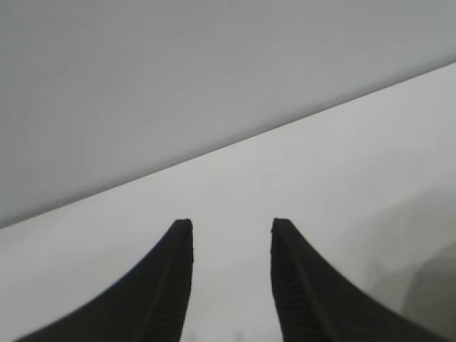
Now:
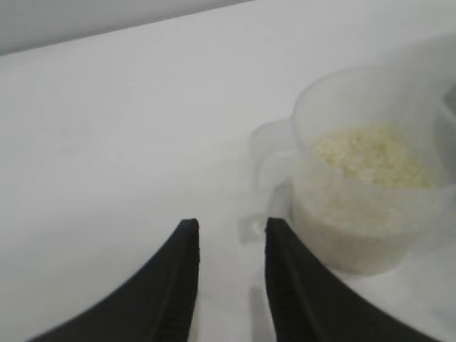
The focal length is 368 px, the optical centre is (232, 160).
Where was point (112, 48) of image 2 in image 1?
[98, 219]
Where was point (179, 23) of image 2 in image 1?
[162, 179]
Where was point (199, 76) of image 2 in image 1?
hidden
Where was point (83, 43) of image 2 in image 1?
[69, 211]
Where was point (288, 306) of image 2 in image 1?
on the gripper
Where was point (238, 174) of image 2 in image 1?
out of view
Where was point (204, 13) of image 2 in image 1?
[186, 162]
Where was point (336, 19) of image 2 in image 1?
[313, 173]
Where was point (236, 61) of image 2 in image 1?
[221, 236]
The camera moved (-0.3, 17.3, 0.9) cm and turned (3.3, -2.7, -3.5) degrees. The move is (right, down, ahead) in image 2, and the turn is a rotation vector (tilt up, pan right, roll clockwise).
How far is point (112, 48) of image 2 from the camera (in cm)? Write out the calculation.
Match in image 1: (98, 219)
Lens distortion: small
With the camera's turn undone = (98, 219) rotated by (-3.3, 2.7, 3.5) degrees = (112, 232)
Disparity in y = 232 - 48 = 184 px
Pixels from centre = 232 - 160 = 72 px
Depth = (focal length * move down - pixels from centre * move ahead) / disparity = (368 * 17.3 - 72 * 0.9) / 184 = (6366.4 - 64.8) / 184 = 6301.6 / 184 = 34.2 cm
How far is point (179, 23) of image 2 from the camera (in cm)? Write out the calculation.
Match in image 1: (162, 179)
Lens distortion: small
With the camera's turn undone = (162, 179) rotated by (-3.3, 2.7, 3.5) degrees = (178, 196)
Disparity in y = 196 - 23 = 173 px
Pixels from centre = 196 - 160 = 36 px
Depth = (focal length * move down - pixels from centre * move ahead) / disparity = (368 * 17.3 - 36 * 0.9) / 173 = (6366.4 - 32.4) / 173 = 6334 / 173 = 36.6 cm
